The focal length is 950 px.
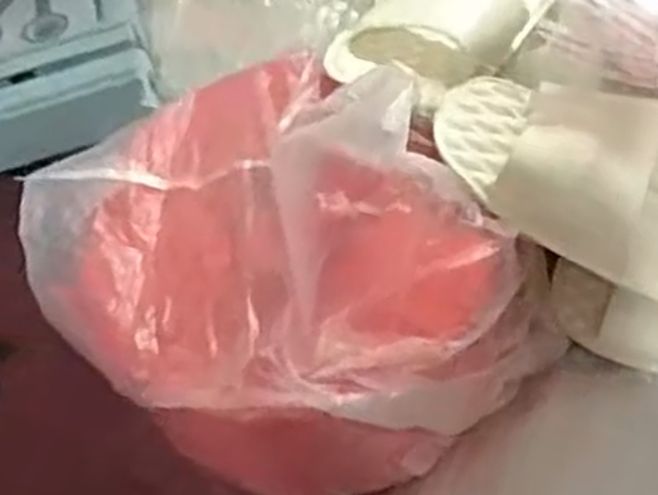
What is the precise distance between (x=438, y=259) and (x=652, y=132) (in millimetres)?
153

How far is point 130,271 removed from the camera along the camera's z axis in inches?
22.84

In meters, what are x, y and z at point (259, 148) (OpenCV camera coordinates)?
(-0.044, -0.066, 0.637)

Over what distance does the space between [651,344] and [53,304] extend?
0.37m

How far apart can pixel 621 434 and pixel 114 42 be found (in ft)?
1.66

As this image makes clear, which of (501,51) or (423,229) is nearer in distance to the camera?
(423,229)

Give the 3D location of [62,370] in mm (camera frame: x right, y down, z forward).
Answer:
(-187, 86, 722)

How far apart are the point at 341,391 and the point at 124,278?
0.16 meters

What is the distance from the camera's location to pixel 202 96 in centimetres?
67.1

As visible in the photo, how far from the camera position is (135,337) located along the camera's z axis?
1.799 feet

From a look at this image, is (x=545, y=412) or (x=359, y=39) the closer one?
(x=545, y=412)

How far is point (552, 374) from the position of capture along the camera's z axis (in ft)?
1.96

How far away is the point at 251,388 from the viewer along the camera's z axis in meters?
0.48

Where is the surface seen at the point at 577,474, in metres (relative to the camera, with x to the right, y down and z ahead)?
(0.152, 0.139, 0.568)

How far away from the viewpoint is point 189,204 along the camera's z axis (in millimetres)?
602

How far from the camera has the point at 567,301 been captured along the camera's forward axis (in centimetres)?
63.5

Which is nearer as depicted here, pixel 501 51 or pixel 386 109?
pixel 386 109

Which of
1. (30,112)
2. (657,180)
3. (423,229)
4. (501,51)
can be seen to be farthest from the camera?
(30,112)

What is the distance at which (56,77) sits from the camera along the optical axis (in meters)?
0.79

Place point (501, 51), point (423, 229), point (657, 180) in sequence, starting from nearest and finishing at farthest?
point (423, 229) → point (657, 180) → point (501, 51)

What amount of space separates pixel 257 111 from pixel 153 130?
0.07 m

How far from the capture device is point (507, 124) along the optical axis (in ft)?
1.96

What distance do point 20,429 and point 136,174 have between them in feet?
0.66
